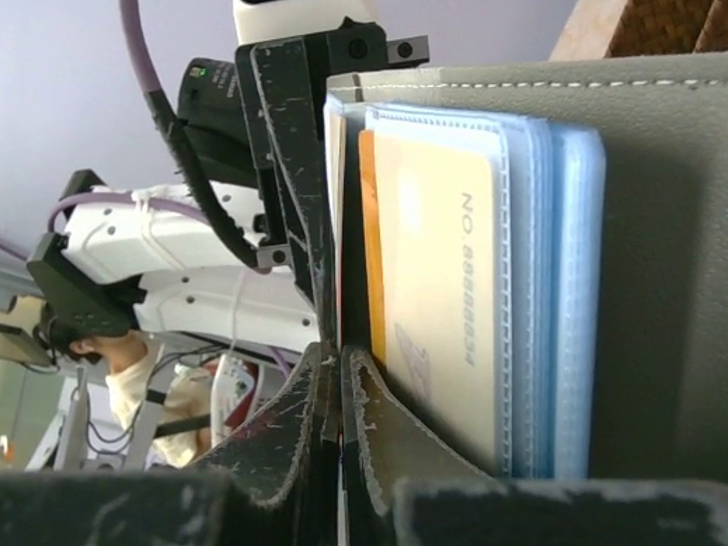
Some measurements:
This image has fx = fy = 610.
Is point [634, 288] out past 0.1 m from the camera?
No.

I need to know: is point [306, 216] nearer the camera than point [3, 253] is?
Yes.

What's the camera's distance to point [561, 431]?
0.084 m.

